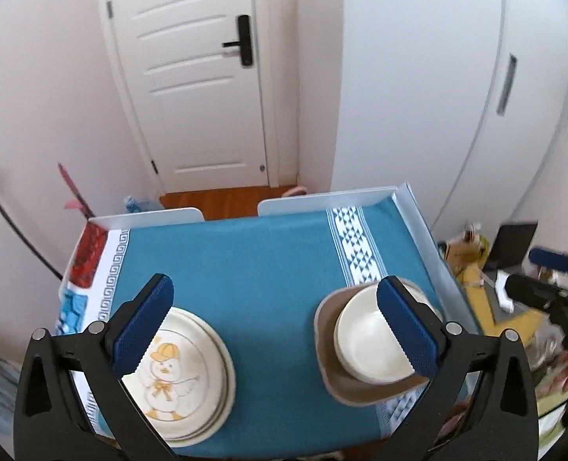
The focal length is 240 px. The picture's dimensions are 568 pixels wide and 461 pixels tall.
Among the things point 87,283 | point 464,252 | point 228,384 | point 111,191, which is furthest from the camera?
point 111,191

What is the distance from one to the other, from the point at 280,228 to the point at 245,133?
3.124ft

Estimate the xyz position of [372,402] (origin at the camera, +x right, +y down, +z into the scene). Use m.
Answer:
(0.094, 0.181, 0.194)

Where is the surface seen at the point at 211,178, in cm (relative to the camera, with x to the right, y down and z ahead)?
(-44.6, -32.0, 141.5)

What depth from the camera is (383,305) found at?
10.3 centimetres

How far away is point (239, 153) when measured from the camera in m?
1.303

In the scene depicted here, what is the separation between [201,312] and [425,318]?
1.055 feet

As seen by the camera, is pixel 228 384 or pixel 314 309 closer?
pixel 228 384

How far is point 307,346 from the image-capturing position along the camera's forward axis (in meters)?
0.298

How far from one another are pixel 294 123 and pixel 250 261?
39.30 inches

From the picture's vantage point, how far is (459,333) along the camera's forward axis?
64mm

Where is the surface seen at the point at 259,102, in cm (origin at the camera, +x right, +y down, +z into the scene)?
(-11.7, -64.2, 108.8)

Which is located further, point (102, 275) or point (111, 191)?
point (111, 191)

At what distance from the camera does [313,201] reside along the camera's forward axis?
442mm

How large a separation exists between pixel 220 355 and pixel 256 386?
6.0cm

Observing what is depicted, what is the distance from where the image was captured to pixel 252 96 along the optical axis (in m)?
1.062

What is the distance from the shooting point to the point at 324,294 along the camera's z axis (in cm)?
35.7

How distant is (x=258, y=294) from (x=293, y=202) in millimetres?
181

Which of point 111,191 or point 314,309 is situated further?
point 111,191

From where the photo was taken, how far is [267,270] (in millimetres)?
387

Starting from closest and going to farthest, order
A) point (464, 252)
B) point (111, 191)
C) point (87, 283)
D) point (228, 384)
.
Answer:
point (228, 384) → point (87, 283) → point (464, 252) → point (111, 191)

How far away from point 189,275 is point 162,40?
1.167 m

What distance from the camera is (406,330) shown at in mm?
82
